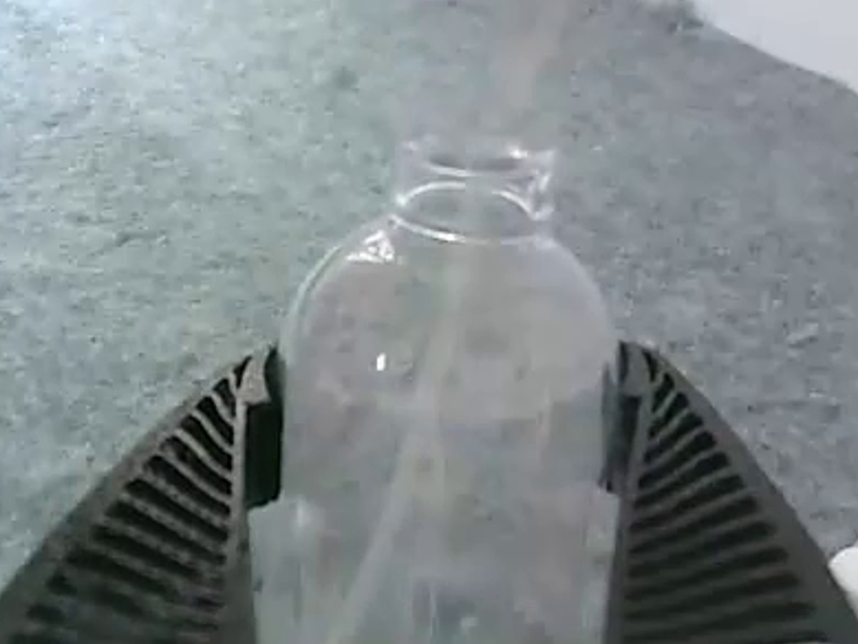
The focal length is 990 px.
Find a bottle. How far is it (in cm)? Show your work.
Position in the image: (437, 534)
Edges: (285, 422), (603, 422)
Size in the image = 603 - 285 = 318 px
Physical size ≈ 3.8 cm
Depth = focal length * physical size / size in the image = 990 * 3.8 / 318 = 11.8 cm
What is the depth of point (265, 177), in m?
0.35
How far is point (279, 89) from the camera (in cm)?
39.3
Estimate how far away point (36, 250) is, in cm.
30.8
